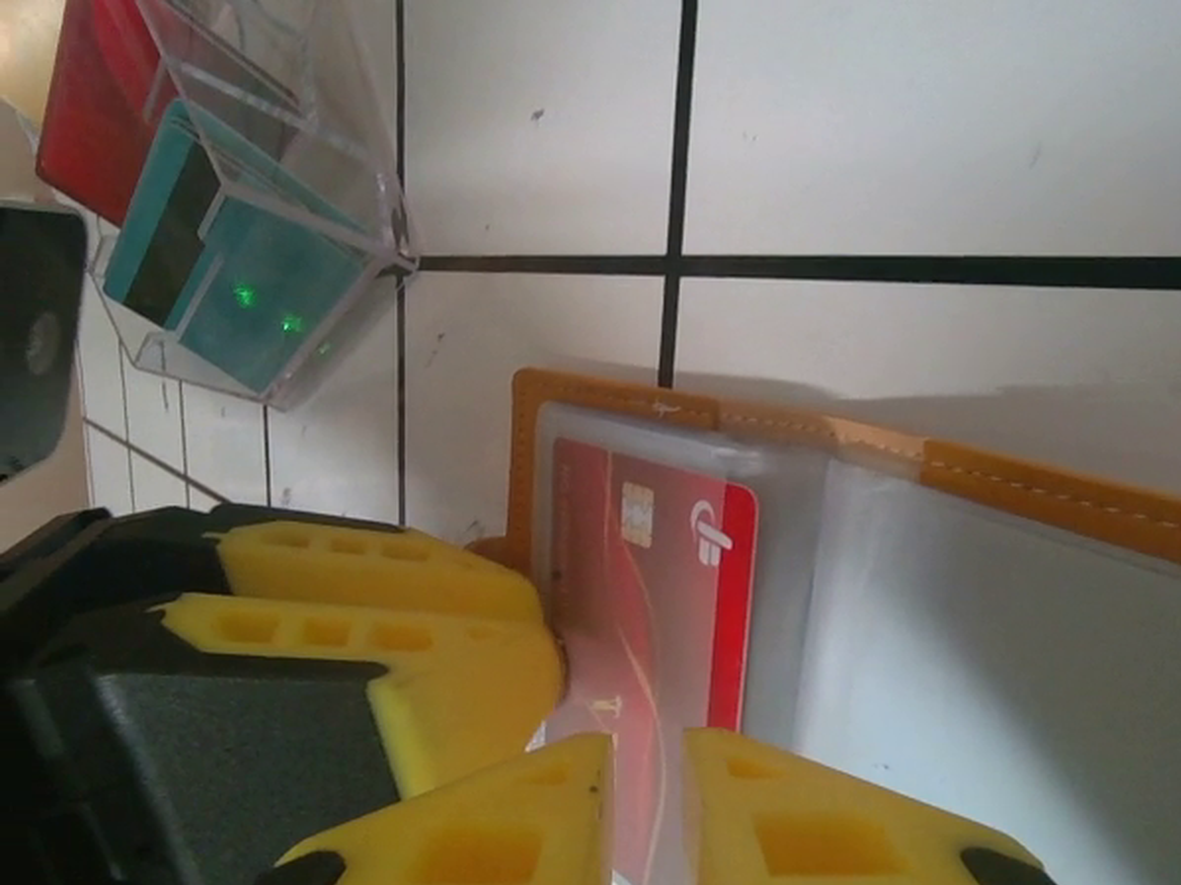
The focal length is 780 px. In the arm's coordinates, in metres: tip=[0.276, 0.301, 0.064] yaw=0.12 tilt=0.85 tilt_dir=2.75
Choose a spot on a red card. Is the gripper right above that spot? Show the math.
Red card: pixel (662, 573)
Spot straight below the gripper: (826, 685)
Offset right in the picture ≈ -0.029 m
Offset up in the picture ≈ 0.015 m
Picture right, in the arm's axes = (cos(yaw), sin(yaw)) = (cos(0.12), sin(0.12)) = (0.993, 0.120)
Picture up, in the arm's axes = (-sin(yaw), cos(yaw)) = (-0.120, 0.993)
Move = offset right * picture right + offset up * picture up = -0.029 * (0.993, 0.120) + 0.015 * (-0.120, 0.993) = (-0.031, 0.011) m
Goal = tip + move = (0.276, 0.301) + (-0.031, 0.011) = (0.245, 0.312) m
Distance to move = sqrt((-0.031)^2 + 0.011^2) = 0.033 m
Lined up (within 0.02 m)? 0.033 >= 0.02, so no
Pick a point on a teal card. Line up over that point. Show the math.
Teal card: pixel (208, 257)
Spot straight below the gripper: (826, 685)
Offset right in the picture ≈ -0.170 m
Offset up in the picture ≈ 0.087 m
Picture right, in the arm's axes = (cos(yaw), sin(yaw)) = (cos(0.12), sin(0.12)) = (0.993, 0.120)
Picture up, in the arm's axes = (-sin(yaw), cos(yaw)) = (-0.120, 0.993)
Move = offset right * picture right + offset up * picture up = -0.170 * (0.993, 0.120) + 0.087 * (-0.120, 0.993) = (-0.179, 0.066) m
Goal = tip + move = (0.276, 0.301) + (-0.179, 0.066) = (0.097, 0.367) m
Distance to move = sqrt((-0.179)^2 + 0.066^2) = 0.191 m
Lined up to begin with (within 0.02 m)? 0.191 >= 0.02, so no
